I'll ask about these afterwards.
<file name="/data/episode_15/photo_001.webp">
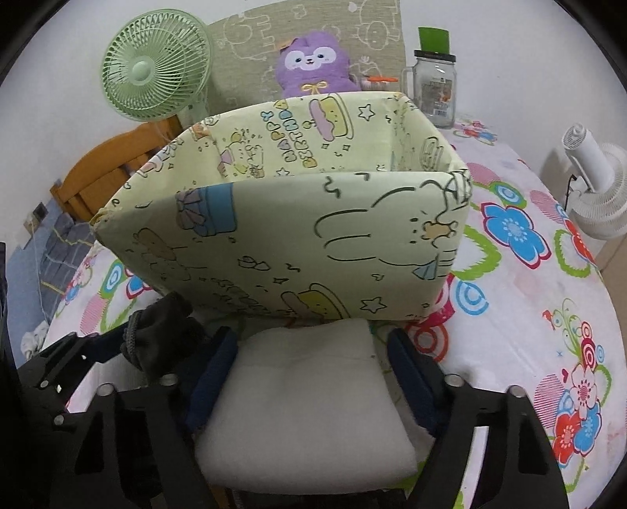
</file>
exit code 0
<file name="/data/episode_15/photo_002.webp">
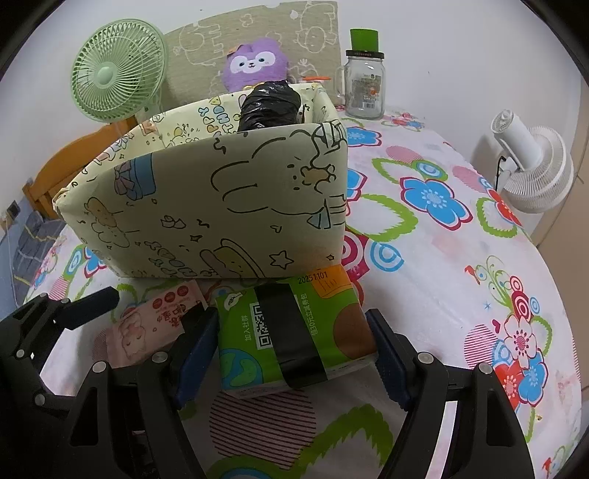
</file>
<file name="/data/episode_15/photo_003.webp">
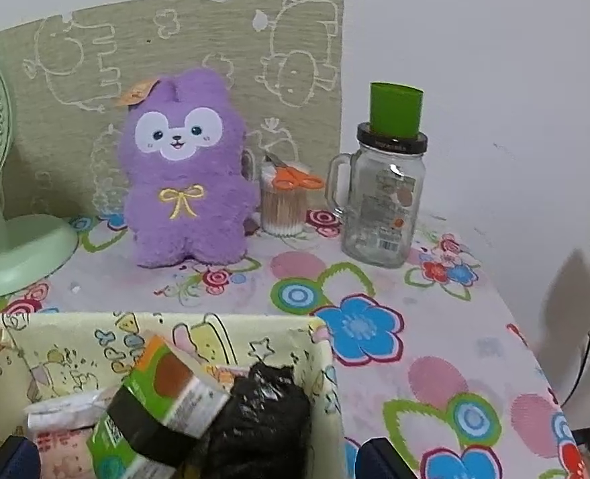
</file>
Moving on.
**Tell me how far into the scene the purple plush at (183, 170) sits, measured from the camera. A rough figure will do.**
40 centimeters

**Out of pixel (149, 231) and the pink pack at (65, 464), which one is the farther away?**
Pixel (149, 231)

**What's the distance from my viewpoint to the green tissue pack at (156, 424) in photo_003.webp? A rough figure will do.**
15 centimeters

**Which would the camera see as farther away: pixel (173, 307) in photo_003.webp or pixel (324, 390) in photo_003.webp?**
Pixel (173, 307) in photo_003.webp

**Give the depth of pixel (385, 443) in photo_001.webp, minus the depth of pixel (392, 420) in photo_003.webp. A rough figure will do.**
-20 centimeters

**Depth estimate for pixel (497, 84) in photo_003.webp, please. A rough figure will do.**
50 centimeters

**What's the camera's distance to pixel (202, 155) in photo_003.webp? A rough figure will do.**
40 centimeters

